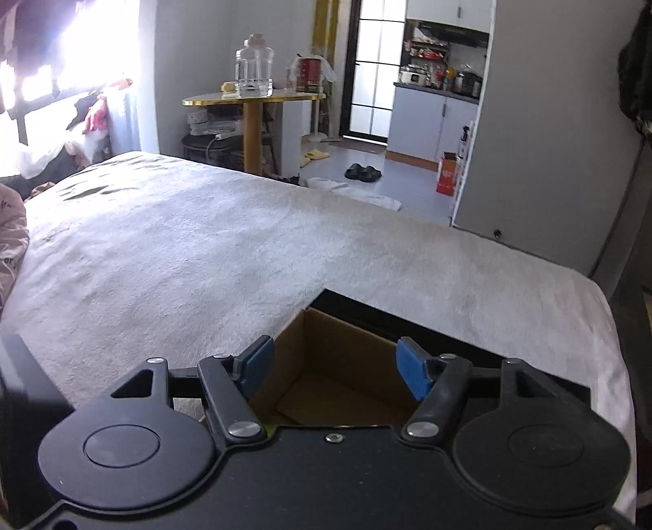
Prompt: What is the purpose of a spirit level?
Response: A spirit level is used to check whether a surface is perfectly horizontal or vertical.

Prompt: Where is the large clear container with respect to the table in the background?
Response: The large clear container is on the table.

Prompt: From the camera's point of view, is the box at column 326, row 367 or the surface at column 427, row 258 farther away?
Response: The surface at column 427, row 258

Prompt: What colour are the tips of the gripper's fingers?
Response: Blue.

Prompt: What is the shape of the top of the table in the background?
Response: Round.

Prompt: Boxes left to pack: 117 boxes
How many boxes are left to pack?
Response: There are 117 boxes left to pack.

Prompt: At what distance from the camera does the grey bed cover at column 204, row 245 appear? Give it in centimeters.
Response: About 53.1 cm

